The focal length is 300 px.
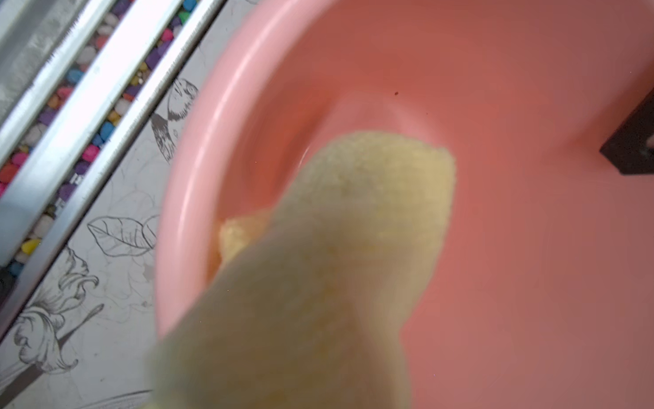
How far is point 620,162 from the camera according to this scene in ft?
0.420

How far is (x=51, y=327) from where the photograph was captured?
0.731 ft

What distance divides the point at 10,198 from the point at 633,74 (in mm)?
343

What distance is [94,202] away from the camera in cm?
22.0

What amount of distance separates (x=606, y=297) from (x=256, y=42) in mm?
200

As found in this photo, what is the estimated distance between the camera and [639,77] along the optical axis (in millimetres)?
113

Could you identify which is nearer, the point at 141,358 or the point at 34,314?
the point at 34,314

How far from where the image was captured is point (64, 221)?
21.2 cm

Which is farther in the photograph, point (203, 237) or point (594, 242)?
point (594, 242)

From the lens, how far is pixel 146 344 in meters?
0.249

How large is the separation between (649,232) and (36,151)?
1.165 ft

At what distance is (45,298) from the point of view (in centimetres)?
21.8

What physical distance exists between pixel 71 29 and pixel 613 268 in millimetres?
343

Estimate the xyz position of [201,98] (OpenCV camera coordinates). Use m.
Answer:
(-0.034, -0.027, 0.079)

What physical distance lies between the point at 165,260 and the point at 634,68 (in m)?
0.180

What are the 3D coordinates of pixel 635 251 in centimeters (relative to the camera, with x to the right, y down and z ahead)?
(15.5, 2.2, 14.8)

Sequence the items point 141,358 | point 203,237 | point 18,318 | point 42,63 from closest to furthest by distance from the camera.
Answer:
1. point 203,237
2. point 42,63
3. point 18,318
4. point 141,358

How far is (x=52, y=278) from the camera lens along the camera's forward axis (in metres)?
0.217

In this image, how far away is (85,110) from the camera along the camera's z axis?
0.202 m

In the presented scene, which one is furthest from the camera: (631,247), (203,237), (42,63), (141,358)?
(141,358)

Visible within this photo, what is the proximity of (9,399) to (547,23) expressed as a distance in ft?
1.257

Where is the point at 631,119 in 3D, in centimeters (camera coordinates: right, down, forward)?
(12.3, -3.2, 11.6)

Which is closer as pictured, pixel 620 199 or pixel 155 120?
pixel 620 199
